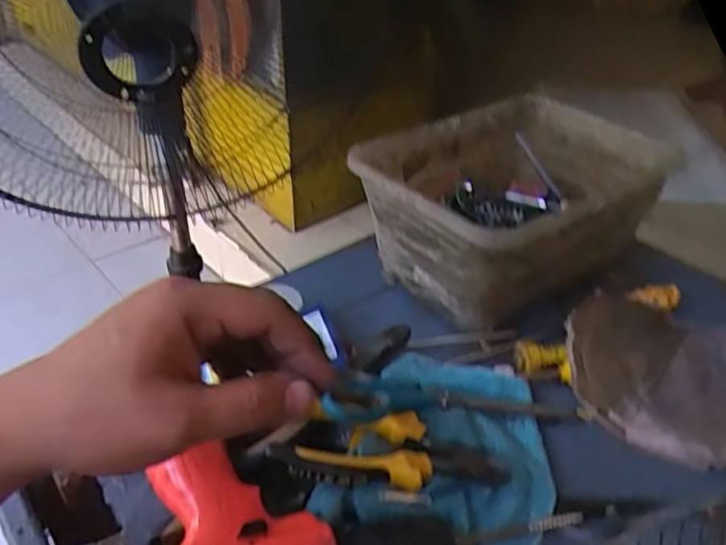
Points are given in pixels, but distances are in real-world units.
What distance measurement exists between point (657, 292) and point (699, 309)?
57 mm

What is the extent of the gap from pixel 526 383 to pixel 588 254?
0.486ft

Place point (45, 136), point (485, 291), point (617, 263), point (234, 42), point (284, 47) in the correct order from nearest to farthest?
point (485, 291) < point (45, 136) < point (617, 263) < point (284, 47) < point (234, 42)

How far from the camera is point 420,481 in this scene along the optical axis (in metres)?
0.40

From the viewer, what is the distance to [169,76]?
55.4 centimetres

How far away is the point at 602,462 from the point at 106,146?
1.542 feet

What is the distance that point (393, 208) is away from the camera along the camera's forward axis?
0.54 meters

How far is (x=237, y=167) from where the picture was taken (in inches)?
27.04

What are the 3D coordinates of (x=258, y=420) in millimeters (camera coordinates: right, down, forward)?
(-45, 63, 271)

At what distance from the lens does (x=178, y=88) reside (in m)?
0.59

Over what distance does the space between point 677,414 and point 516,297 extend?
0.500 feet

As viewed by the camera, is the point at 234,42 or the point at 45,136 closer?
the point at 45,136

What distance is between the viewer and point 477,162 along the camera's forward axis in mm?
673

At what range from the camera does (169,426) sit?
25.9 cm

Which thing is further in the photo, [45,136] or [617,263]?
[617,263]

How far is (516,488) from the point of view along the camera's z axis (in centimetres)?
42.1

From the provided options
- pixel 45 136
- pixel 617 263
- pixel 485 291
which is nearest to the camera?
pixel 485 291

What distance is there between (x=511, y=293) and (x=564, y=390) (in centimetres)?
9.0

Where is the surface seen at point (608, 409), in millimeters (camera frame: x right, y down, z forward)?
(190, 106, 489)

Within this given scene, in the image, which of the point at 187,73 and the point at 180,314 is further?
the point at 187,73

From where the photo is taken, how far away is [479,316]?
20.66 inches

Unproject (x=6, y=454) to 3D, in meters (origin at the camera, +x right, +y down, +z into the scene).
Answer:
(-0.146, 0.075, 0.260)

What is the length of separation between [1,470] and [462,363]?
1.147 feet
